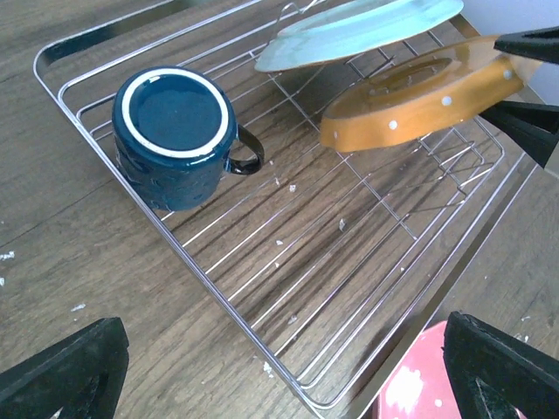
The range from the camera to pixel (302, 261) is 34.7 centimeters.
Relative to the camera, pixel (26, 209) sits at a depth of 28.5 centimeters.
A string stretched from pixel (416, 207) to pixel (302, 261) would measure 16.7 centimeters.
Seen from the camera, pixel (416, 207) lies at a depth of 41.4 centimeters.
